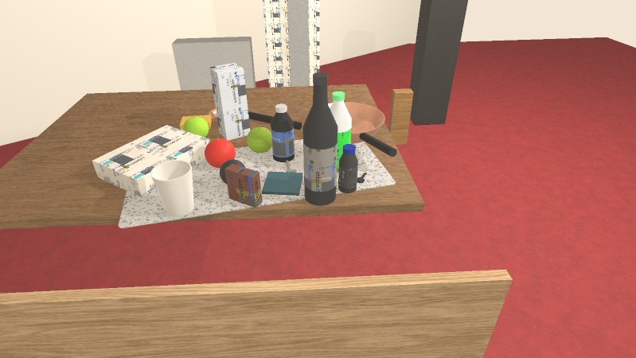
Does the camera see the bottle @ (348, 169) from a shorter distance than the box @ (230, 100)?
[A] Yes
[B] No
A
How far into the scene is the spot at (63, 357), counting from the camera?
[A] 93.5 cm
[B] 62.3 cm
B
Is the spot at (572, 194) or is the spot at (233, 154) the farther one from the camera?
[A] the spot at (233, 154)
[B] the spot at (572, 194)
B
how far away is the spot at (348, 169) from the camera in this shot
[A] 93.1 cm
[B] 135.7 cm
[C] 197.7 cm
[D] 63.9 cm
A
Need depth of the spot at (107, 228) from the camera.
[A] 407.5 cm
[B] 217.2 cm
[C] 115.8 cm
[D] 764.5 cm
B
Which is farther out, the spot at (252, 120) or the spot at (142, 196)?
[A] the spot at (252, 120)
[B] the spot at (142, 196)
A
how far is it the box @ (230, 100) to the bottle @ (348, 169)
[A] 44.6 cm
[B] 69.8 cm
A
